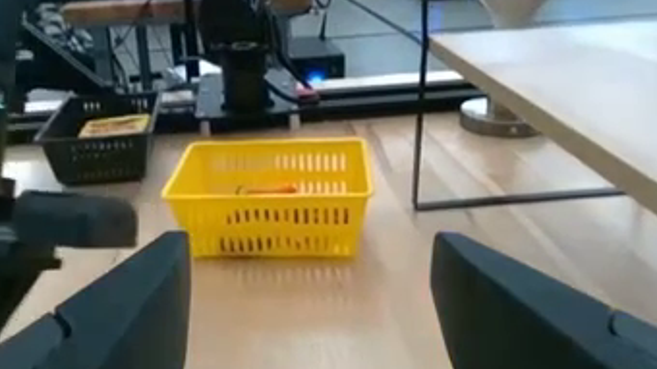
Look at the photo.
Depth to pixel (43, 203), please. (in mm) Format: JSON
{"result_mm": 238}

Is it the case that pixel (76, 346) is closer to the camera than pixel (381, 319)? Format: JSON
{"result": true}

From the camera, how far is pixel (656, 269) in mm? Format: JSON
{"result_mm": 456}

